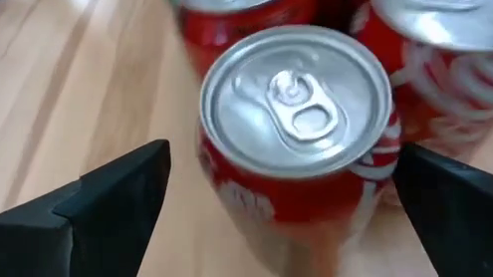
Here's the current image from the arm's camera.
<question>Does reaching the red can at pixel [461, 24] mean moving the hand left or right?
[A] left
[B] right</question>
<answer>[B] right</answer>
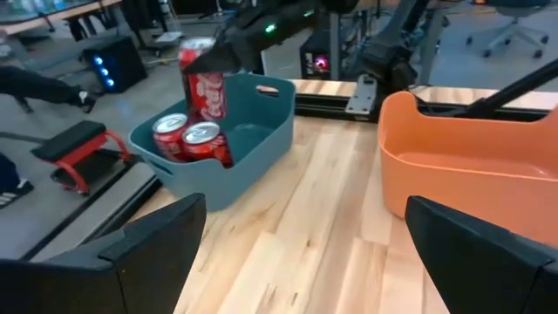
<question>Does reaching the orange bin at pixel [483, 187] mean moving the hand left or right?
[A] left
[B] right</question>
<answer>[B] right</answer>
